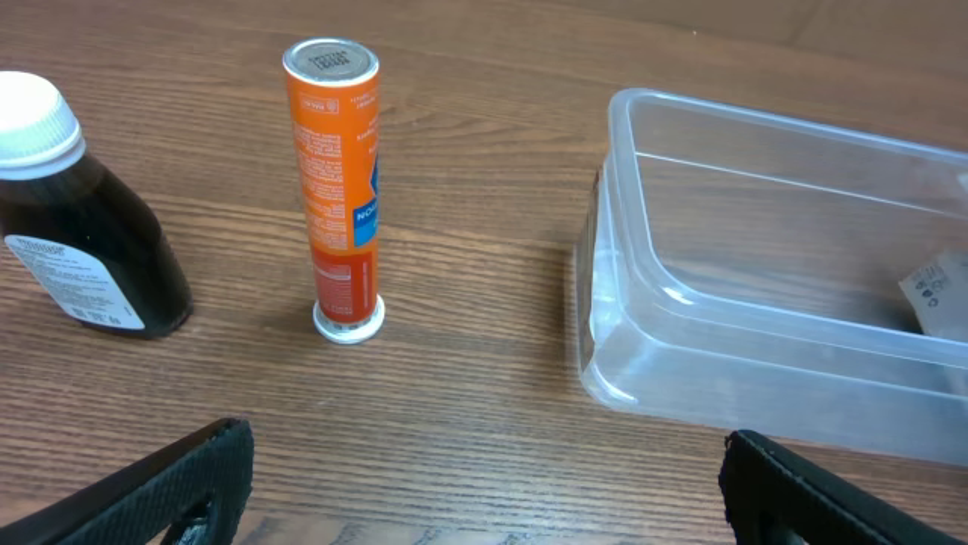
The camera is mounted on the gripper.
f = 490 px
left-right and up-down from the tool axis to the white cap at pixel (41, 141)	0.14 m left / 0.04 m up
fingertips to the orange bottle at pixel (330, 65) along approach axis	0.08 m
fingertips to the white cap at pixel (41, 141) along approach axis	0.08 m
